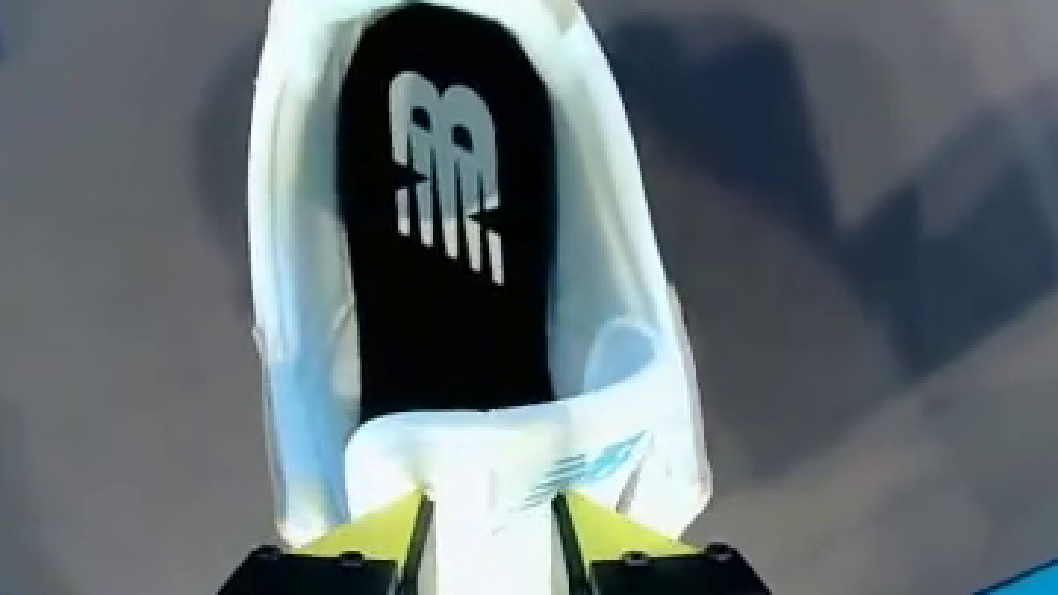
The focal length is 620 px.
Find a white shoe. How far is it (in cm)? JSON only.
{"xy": [464, 307], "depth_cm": 17.6}
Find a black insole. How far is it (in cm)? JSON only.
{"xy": [446, 116], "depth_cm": 16.5}
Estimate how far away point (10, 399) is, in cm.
22.2
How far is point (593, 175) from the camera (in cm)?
13.0
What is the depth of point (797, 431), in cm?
22.9
